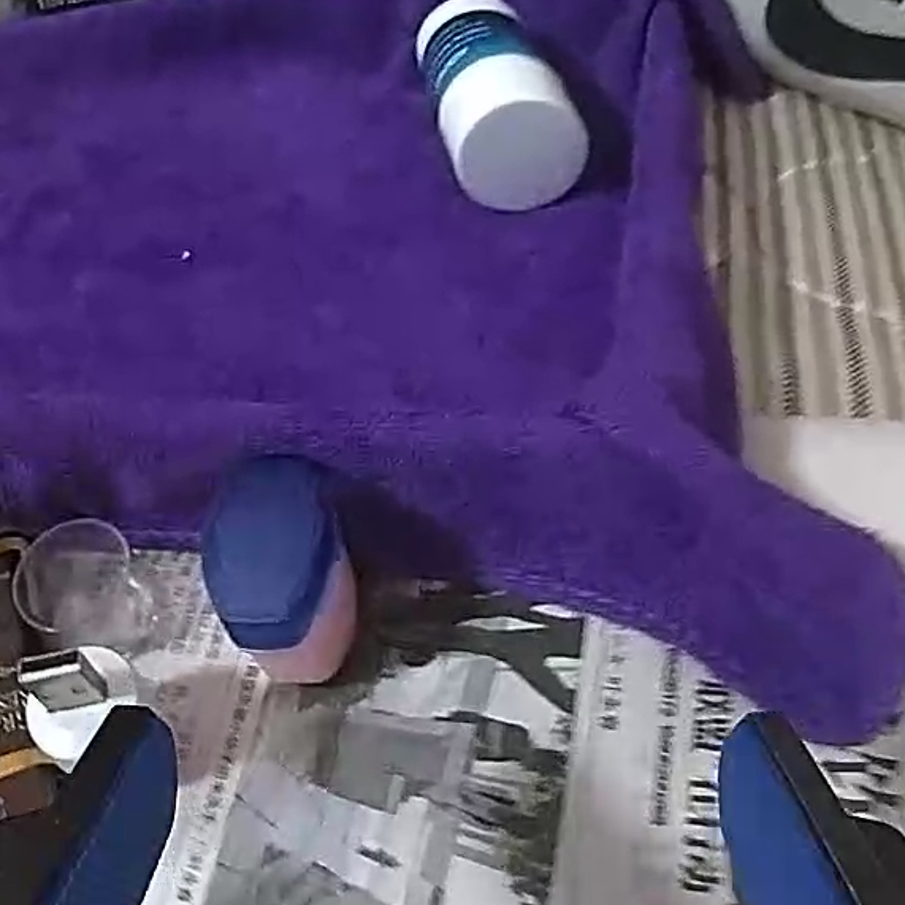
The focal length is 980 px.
Given a 5.3 cm finger opening, is the blue cap near 265,549 too wide? (Y/N)
N
relative to the camera, is the purple cloth near 203,241 farther or closer than the blue cap near 265,549?
farther
With respect to the picture, does the blue cap near 265,549 head down or up to reach the purple cloth near 203,241?
up
